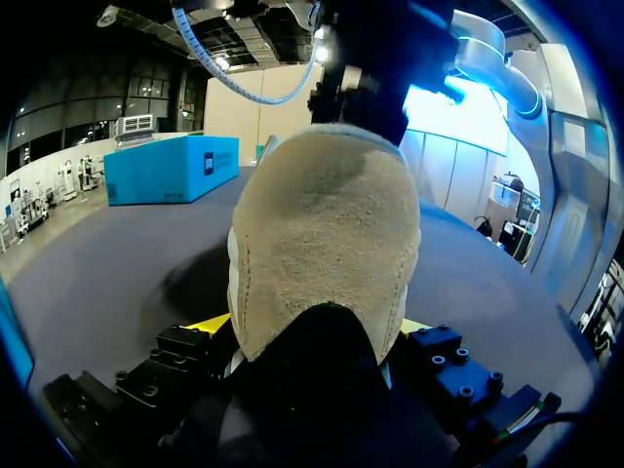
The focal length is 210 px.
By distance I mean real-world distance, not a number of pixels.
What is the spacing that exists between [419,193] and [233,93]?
8.500ft

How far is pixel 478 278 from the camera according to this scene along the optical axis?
198 millimetres

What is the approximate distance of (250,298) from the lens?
0.213 ft

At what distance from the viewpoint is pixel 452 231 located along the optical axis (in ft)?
1.14

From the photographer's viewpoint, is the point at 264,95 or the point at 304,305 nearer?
the point at 304,305

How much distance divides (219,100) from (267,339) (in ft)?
9.53

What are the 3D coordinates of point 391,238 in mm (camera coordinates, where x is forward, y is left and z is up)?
(63, -26, 0)

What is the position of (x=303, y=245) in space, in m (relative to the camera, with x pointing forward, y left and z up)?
(0.062, 0.002, -0.002)

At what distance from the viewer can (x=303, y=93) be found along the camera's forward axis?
189.3cm

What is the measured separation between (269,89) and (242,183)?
2.17 m

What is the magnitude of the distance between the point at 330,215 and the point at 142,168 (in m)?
0.48

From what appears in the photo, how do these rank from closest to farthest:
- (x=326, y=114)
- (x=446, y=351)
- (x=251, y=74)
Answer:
(x=446, y=351) → (x=326, y=114) → (x=251, y=74)

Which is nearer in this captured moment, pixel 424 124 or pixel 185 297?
pixel 185 297

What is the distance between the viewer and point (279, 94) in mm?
1960

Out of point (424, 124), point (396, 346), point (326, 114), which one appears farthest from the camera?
point (424, 124)

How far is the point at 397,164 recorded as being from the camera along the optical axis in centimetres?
6.0

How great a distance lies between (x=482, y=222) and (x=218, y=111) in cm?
364.3

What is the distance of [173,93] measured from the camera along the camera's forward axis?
12.891 ft

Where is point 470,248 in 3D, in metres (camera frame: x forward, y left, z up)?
(0.280, -0.279, -0.016)

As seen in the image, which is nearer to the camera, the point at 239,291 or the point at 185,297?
the point at 239,291

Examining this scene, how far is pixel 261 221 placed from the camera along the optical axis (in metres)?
0.06

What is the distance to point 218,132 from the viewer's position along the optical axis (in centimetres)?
221.8

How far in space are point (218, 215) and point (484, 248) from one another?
483mm
